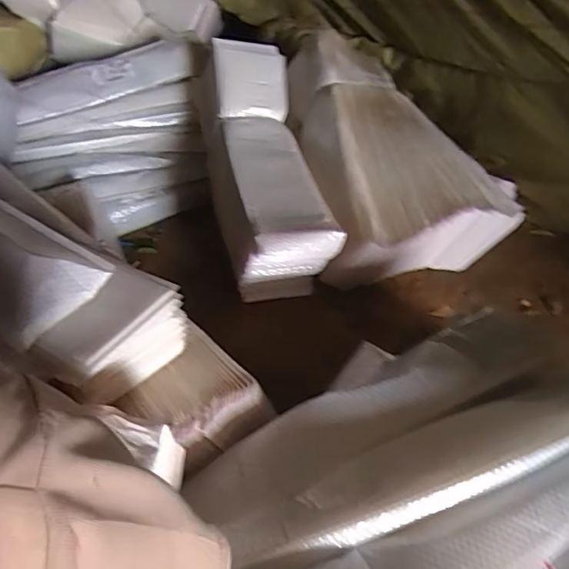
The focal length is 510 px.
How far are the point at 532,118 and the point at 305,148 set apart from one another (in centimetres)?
60.1

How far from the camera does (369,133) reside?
4.166ft

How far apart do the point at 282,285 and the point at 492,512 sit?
72.4 cm

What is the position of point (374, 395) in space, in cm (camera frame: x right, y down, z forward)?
(13.1, 16.2, 74.6)

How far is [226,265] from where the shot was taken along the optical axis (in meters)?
1.243

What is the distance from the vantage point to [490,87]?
1341 millimetres

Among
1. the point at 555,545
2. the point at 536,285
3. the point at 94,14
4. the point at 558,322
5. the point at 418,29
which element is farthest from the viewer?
the point at 94,14

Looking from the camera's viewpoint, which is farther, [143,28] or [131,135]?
[143,28]

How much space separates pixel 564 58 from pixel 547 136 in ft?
0.630

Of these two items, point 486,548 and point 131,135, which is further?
point 131,135

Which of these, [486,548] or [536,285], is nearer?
[486,548]

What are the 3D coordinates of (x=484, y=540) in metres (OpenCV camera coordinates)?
(0.223, 0.285, 0.567)

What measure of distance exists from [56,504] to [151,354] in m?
0.622

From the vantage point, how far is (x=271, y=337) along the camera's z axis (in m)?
1.143

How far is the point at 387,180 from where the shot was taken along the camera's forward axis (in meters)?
1.229

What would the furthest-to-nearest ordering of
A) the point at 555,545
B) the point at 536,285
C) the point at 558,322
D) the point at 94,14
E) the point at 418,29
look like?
the point at 94,14 > the point at 418,29 > the point at 536,285 > the point at 558,322 > the point at 555,545

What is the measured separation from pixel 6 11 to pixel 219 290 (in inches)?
46.84

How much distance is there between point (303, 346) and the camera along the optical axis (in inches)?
44.42

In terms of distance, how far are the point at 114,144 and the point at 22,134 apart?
0.236m

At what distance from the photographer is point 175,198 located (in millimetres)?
1455

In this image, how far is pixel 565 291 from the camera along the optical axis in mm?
1239

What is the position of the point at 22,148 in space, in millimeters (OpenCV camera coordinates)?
(-676, -353, 1318)

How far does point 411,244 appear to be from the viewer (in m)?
1.120
